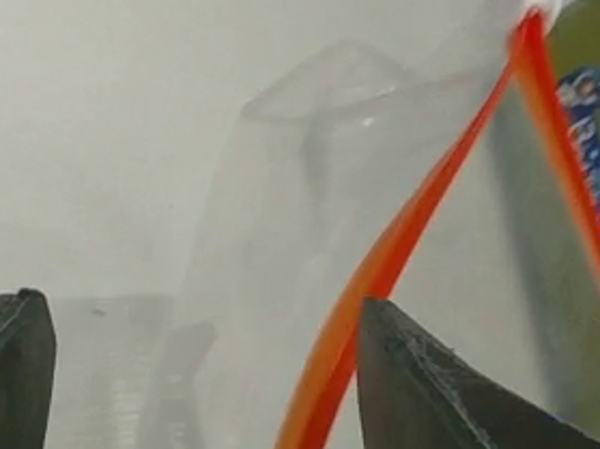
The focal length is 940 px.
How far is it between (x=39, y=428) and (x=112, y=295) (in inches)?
11.56

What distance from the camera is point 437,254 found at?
614 mm

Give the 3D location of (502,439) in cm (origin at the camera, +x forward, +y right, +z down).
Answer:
(9.1, 1.9, 2.0)

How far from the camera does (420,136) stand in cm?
64.4

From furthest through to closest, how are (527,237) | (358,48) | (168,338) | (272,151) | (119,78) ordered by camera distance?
(527,237), (358,48), (272,151), (119,78), (168,338)

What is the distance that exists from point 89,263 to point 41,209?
0.034 m

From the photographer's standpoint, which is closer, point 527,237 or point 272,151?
point 272,151

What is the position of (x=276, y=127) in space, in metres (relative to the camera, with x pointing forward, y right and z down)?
(0.554, -0.015, -0.057)

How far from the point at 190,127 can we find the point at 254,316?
0.109m

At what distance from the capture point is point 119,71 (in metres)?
0.488

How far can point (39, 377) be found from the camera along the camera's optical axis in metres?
0.150

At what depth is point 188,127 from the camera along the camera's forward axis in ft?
1.668

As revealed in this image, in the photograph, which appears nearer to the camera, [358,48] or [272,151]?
[272,151]

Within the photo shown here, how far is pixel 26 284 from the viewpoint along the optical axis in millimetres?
412

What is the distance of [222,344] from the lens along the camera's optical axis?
47.2cm

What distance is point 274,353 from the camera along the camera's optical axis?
1.619 ft

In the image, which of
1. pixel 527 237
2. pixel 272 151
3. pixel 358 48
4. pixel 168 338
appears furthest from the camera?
pixel 527 237

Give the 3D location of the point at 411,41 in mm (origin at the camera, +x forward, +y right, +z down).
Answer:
(680, 79, -132)

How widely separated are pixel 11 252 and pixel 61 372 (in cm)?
5.8

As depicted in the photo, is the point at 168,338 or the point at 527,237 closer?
the point at 168,338

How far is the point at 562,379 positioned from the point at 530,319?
0.045m

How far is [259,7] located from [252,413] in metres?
0.256

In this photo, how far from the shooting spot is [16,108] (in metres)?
0.438
